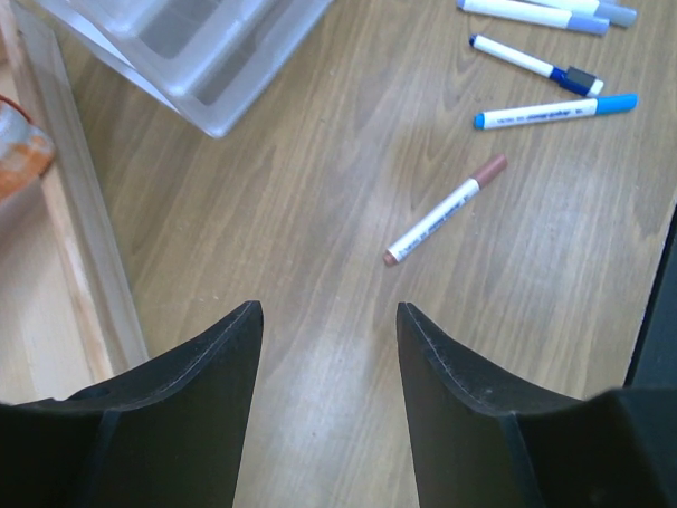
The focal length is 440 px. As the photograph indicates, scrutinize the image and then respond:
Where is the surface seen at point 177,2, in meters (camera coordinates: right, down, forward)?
(-0.099, -0.154, 0.268)

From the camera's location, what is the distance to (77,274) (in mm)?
323

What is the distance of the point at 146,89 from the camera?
0.39m

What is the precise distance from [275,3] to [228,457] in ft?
1.09

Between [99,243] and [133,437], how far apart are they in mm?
339

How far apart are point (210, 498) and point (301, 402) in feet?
0.80

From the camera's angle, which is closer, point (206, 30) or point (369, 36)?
point (206, 30)

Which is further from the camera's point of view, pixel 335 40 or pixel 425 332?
pixel 335 40

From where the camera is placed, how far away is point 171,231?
0.38 metres

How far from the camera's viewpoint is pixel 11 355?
0.37 meters

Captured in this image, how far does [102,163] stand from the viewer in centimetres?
39.9

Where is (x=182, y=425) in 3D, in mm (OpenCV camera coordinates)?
(-29, 32, 80)

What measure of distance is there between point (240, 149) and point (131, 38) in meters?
0.13

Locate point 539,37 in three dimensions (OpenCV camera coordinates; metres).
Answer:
(0.168, -0.181, 0.360)

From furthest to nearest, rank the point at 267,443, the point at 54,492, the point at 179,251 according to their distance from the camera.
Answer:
the point at 179,251, the point at 267,443, the point at 54,492

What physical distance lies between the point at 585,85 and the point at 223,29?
0.28 m

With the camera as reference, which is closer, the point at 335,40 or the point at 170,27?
the point at 170,27

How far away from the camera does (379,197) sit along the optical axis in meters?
0.35

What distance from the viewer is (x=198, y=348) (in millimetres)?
102

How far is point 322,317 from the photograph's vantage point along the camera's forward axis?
343 millimetres

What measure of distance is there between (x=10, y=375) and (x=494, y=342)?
1.296ft

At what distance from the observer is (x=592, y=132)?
339mm

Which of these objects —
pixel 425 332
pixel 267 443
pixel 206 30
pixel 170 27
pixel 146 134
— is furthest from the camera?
pixel 146 134
